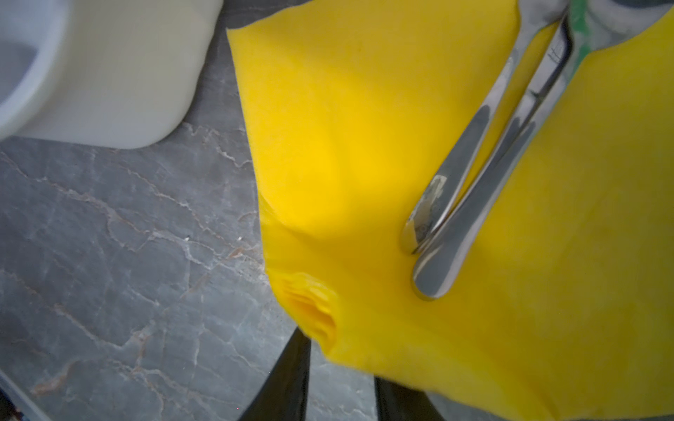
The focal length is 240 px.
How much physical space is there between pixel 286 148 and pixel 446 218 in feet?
0.282

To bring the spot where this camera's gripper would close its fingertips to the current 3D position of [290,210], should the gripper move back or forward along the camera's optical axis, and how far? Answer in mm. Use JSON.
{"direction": "forward", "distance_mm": 30}

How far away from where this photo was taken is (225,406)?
0.132 metres

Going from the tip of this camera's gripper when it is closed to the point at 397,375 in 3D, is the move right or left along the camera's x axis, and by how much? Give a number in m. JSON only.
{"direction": "right", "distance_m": 0.018}

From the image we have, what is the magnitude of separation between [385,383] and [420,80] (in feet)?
0.380

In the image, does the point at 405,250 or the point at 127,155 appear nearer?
the point at 405,250

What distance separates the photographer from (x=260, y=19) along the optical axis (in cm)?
13.1

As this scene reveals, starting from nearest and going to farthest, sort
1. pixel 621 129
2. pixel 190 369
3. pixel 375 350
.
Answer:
pixel 375 350 < pixel 621 129 < pixel 190 369

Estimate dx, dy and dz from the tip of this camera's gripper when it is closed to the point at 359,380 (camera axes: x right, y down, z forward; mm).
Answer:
(11, 33, 24)

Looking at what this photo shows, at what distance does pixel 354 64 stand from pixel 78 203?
190mm

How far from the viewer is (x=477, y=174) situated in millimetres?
108

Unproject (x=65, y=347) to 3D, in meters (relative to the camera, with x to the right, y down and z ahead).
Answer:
(-0.177, 0.087, 0.153)

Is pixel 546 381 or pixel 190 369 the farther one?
pixel 190 369

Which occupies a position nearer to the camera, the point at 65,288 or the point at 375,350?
the point at 375,350

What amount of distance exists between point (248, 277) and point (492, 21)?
0.169 metres

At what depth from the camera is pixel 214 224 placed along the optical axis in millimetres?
135

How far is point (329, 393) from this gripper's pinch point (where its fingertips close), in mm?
49

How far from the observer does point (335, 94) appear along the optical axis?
0.398ft

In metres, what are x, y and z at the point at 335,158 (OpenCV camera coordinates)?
(-0.002, -0.021, 0.121)

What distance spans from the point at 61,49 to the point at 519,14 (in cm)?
18.4

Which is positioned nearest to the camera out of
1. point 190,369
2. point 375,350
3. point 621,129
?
point 375,350

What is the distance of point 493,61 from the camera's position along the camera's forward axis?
0.355 ft

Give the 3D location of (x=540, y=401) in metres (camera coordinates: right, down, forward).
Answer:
(0.087, 0.081, 0.104)

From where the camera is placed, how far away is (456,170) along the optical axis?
10.9 cm

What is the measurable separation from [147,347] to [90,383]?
5.0 centimetres

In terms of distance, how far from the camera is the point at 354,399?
11.9cm

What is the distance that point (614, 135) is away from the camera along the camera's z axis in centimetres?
10.0
